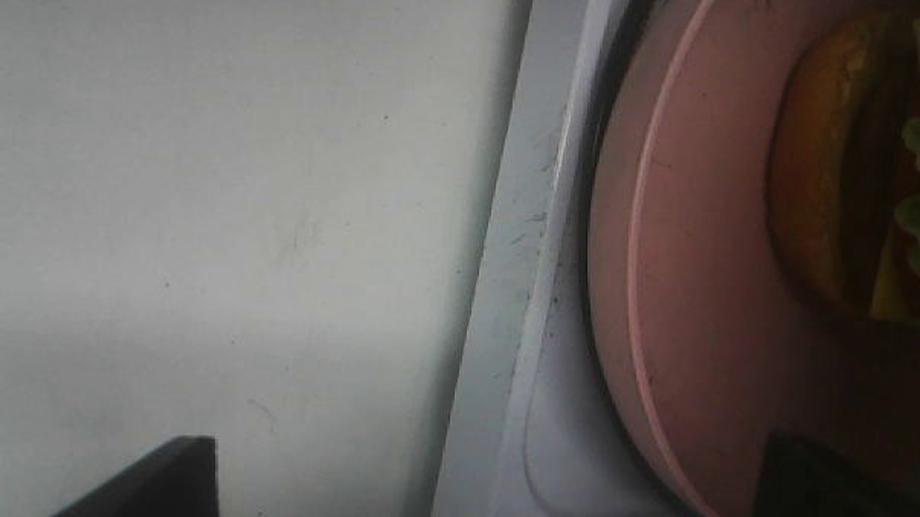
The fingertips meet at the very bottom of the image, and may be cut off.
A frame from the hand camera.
To be aimed dead at the burger, I should move in my camera view up.
Depth-wise, along the approach, the round pink plate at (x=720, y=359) lies in front of the fingers by 147 mm.
Only counting the approach direction, the burger is forward of the fingertip plane by 151 mm.
To bring the tool in line with the round pink plate, nudge it right.
